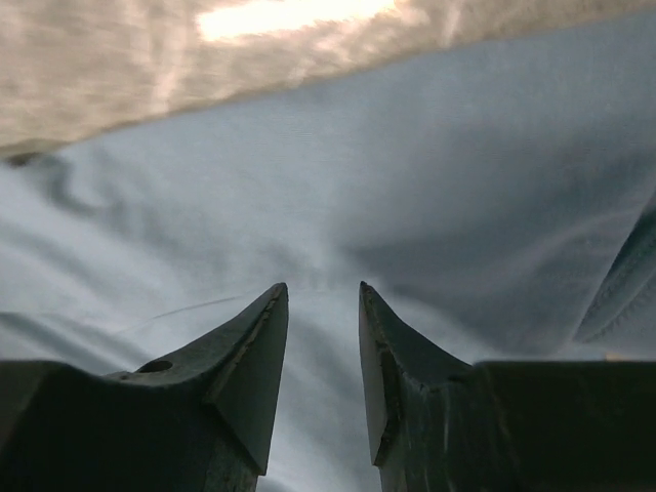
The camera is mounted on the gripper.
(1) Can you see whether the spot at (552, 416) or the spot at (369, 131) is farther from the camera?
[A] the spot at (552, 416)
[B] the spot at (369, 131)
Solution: [B] the spot at (369, 131)
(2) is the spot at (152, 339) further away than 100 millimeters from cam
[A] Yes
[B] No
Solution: [A] Yes
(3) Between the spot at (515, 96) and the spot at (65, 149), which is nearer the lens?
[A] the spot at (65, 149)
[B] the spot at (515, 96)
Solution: [B] the spot at (515, 96)
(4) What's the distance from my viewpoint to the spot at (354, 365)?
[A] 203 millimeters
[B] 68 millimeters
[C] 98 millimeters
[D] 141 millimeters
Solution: [A] 203 millimeters
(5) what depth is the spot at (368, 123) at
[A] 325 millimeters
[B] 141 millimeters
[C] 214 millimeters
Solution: [B] 141 millimeters
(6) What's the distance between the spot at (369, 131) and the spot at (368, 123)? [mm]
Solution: 3 millimeters.
